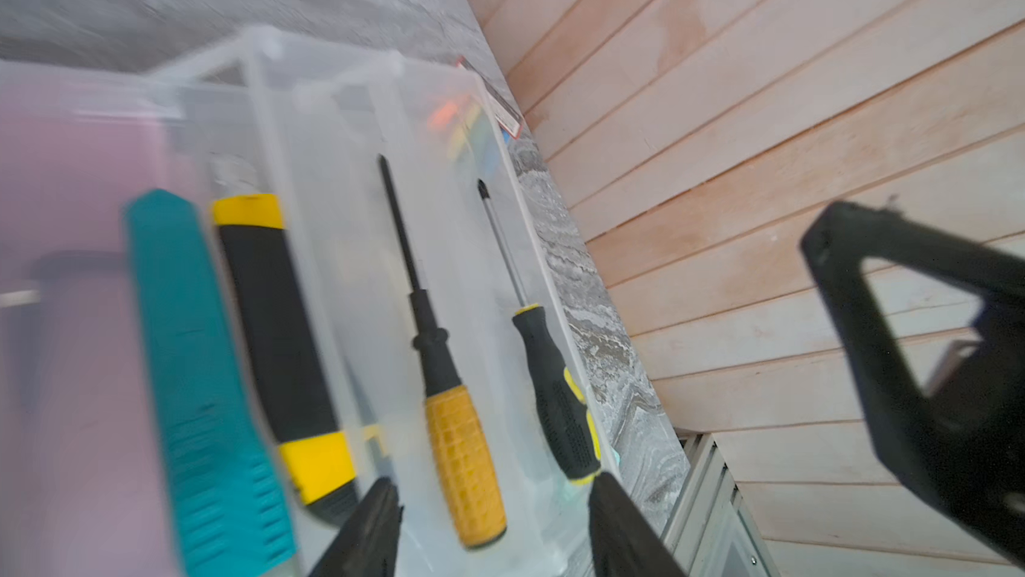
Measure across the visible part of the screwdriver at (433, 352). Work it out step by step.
Real size ≈ 16.3 cm
Edge pixels: (382, 156), (485, 546)
Size in pixels = √((485 − 382)² + (546 − 156)²) = 403 px
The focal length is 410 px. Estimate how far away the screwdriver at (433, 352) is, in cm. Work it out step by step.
Distance = focal length × real size ÷ size in pixels = 410 × 16.3 ÷ 403 = 16.6 cm
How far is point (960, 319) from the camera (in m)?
0.358
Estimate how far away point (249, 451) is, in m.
0.150
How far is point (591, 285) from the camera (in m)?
0.468
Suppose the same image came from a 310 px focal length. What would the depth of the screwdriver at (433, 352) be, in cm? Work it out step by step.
Distance = focal length × real size ÷ size in pixels = 310 × 16.3 ÷ 403 = 12.5 cm
